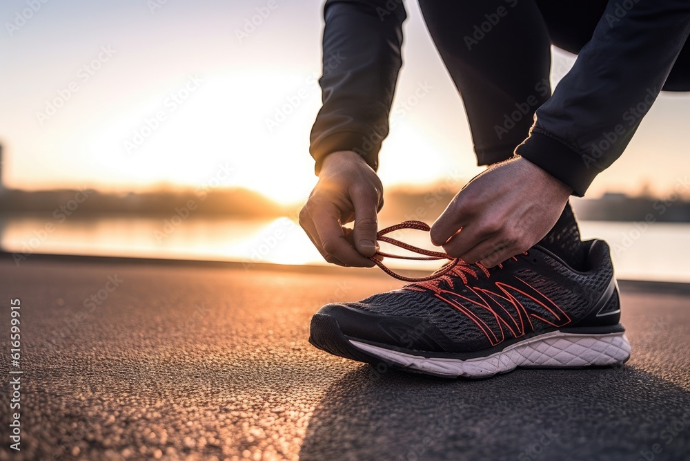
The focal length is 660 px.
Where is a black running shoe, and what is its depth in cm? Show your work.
Position in the image: (486, 318)
Edges: (309, 338), (618, 305)
Size in the image = sqrt((618 - 309)**2 + (338 - 305)**2) = 311 px
Actual size ~ 29.6 cm
Distance from the camera = focal length * actual size / size in the image = 660 * 29.6 / 311 = 62.8 cm
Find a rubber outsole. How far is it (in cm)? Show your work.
Position in the image: (480, 366)
Edges: (309, 341), (629, 355)
Size in the image = sqrt((629 - 309)**2 + (355 - 341)**2) = 320 px
Actual size ~ 30.2 cm
Distance from the camera = focal length * actual size / size in the image = 660 * 30.2 / 320 = 62.3 cm
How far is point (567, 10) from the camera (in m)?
0.782
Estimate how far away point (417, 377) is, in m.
0.594
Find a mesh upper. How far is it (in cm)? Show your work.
Position in the image: (535, 275)
Edges: (348, 304), (611, 275)
Size in the image = sqrt((611 - 348)**2 + (304 - 275)**2) = 265 px
Actual size ~ 25.5 cm
Distance from the camera = focal length * actual size / size in the image = 660 * 25.5 / 265 = 63.5 cm
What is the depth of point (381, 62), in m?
0.724
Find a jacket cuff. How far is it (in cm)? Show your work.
Position in the image: (559, 162)
Edges: (524, 140), (591, 182)
Size in the image = sqrt((591 - 524)**2 + (182 - 140)**2) = 79 px
Actual size ~ 6.6 cm
Distance from the camera = focal length * actual size / size in the image = 660 * 6.6 / 79 = 55.1 cm
